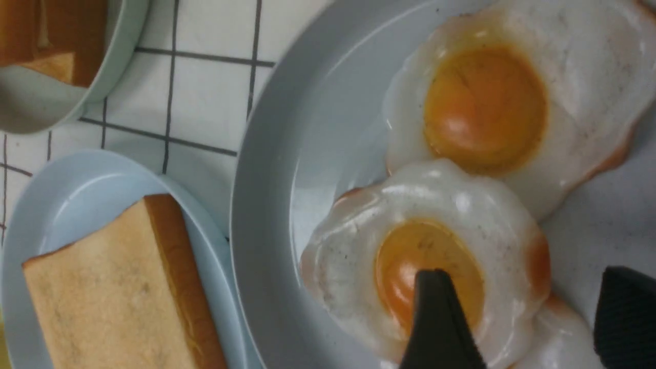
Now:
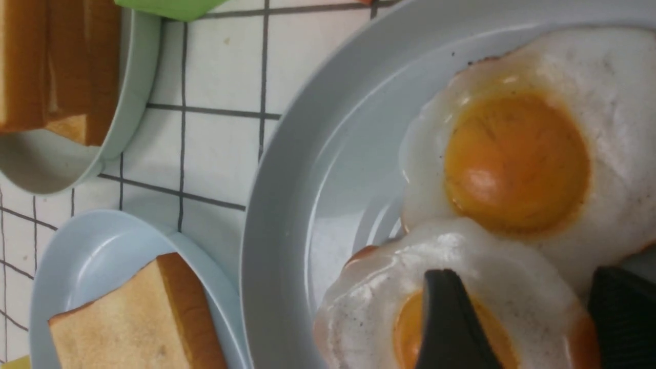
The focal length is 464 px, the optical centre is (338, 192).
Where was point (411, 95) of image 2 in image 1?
[396, 46]
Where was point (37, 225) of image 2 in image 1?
[7, 170]
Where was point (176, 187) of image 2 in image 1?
[162, 132]
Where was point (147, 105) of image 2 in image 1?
[136, 49]
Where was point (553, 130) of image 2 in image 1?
[518, 77]
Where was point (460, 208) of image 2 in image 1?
[437, 151]
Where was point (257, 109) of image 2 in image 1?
[249, 56]
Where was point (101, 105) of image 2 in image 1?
[88, 47]
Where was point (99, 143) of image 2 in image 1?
[87, 84]
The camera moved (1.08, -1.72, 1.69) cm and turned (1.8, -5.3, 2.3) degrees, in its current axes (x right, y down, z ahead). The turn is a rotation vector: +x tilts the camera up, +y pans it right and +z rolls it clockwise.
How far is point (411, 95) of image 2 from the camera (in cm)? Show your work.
In image 1: (396, 46)
Lens distortion: small
Corrected for the turn = (396, 46) rotated by (-1.8, 5.3, -2.3) degrees = (434, 57)
Shift in y = 57 − 95 = -38 px
Pixels from centre = 57 − 192 = -135 px
Depth = (focal length × move down − pixels from centre × move ahead) / shift = (464 × (-1.72) − (-135) × 1.69) / (-38) = (-798.08 − (-228.15)) / (-38) = -569.93 / (-38) = 15.0 cm
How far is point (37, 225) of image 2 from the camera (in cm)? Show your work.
In image 1: (7, 170)
Lens distortion: small
Corrected for the turn = (7, 170) rotated by (-1.8, 5.3, -2.3) degrees = (68, 197)
Shift in x = 68 − 37 = 31 px
Pixels from centre = 68 − 338 = -270 px
Depth = (focal length × move right − pixels from centre × move ahead) / shift = (464 × 1.08 − (-270) × 1.69) / 31 = (501.12 − (-456.3)) / 31 = 957.42 / 31 = 30.9 cm
